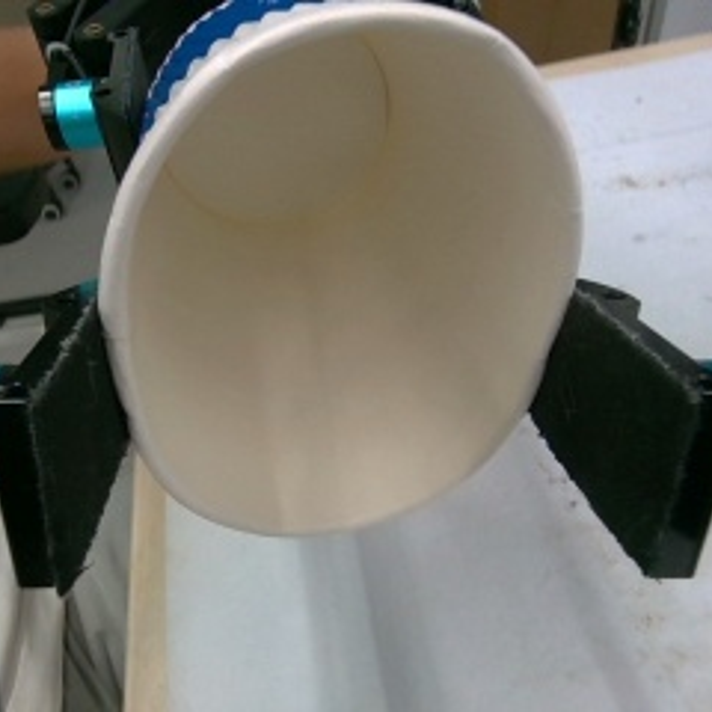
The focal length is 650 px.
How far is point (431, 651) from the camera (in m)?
0.192
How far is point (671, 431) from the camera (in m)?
0.074
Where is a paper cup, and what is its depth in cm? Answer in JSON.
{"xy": [339, 256], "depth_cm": 15.4}
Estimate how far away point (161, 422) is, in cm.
9.8
